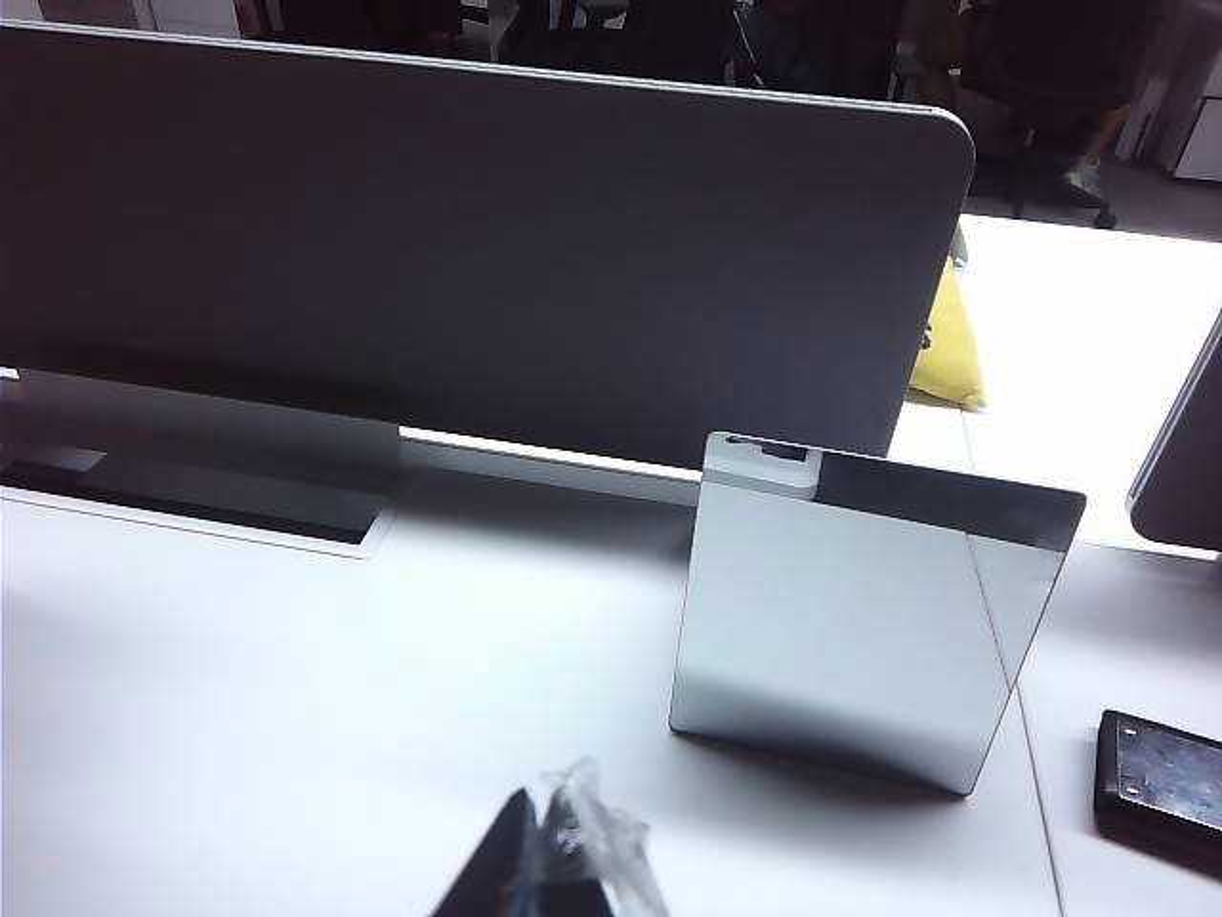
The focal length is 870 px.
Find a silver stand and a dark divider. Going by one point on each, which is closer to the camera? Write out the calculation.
Silver stand: at (860, 612), depth ≈ 50.8 cm
Dark divider: at (480, 251), depth ≈ 68.6 cm
Compare the depths: 50.8 < 68.6
Closer: silver stand
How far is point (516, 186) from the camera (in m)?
0.647
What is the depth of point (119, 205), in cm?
71.7
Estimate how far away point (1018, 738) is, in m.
0.606
